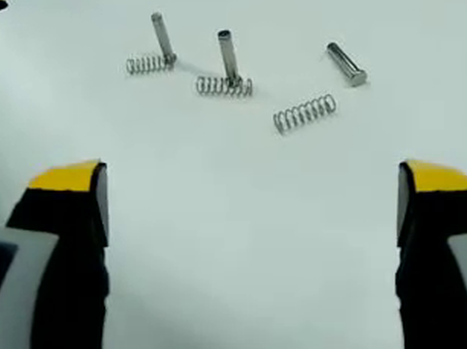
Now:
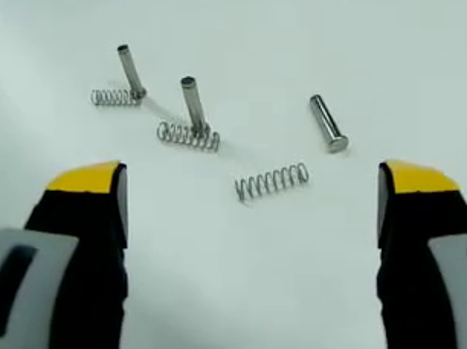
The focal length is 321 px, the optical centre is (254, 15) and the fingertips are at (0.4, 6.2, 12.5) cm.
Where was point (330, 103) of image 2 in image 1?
[345, 48]
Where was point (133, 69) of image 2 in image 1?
[165, 36]
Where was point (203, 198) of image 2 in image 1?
[242, 137]
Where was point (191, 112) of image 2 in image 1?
[226, 63]
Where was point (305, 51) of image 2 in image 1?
[316, 11]
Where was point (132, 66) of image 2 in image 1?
[164, 33]
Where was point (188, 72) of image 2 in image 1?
[222, 28]
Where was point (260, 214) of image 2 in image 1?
[295, 142]
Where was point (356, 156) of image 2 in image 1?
[375, 87]
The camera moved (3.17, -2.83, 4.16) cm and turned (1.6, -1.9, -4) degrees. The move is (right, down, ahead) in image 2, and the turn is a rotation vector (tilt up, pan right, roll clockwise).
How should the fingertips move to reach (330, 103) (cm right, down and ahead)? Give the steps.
In image 1: (345, 48)
Lens distortion: too large to triangulate
Depth ≈ 28.0 cm
Right of the camera ≈ 7.0 cm
Down from the camera ≈ 8.1 cm
Offset = (right, down, depth) - fingertips = (7.0, 8.1, 28.0) - (0.4, 6.2, 12.5) = (6.6, 1.9, 15.5) cm
Between the fingers? no
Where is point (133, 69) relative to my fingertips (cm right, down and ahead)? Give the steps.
In image 1: (165, 36)
Lens distortion: too large to triangulate
Depth ≈ 28.5 cm
Right of the camera ≈ -11.4 cm
Down from the camera ≈ 5.1 cm
Offset = (right, down, depth) - fingertips = (-11.4, 5.1, 28.5) - (0.4, 6.2, 12.5) = (-11.8, -1.1, 16.0) cm
Between the fingers? no
